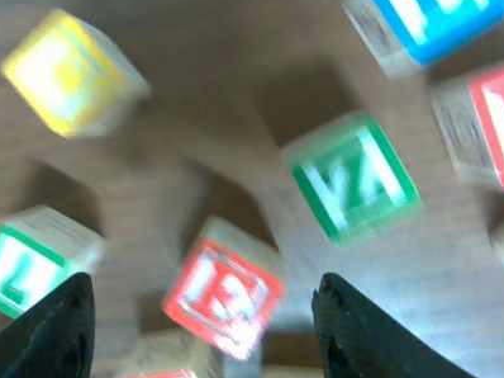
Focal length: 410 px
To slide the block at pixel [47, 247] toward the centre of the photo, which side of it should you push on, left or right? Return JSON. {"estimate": "left"}
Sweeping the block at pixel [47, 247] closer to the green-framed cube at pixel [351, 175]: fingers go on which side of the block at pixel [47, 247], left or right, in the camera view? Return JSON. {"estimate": "left"}
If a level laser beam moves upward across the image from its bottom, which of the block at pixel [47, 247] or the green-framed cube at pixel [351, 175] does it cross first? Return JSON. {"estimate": "the block"}
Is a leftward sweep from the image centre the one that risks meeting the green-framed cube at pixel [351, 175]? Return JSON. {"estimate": "no"}
